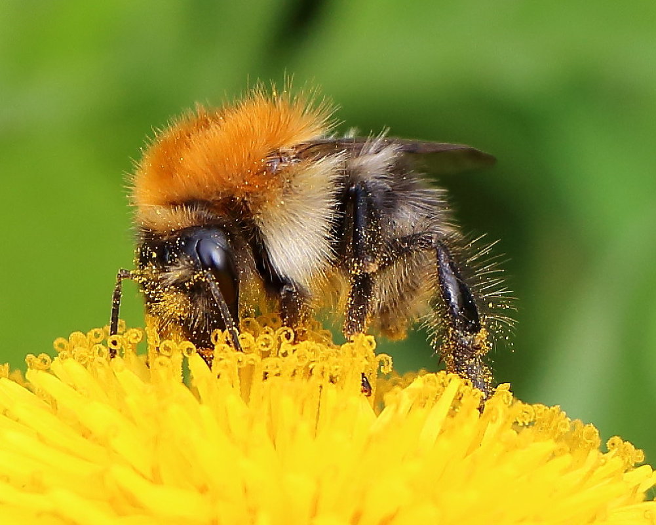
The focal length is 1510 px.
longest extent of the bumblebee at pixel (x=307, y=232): 1.2 cm
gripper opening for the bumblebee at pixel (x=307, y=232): 0.7 cm
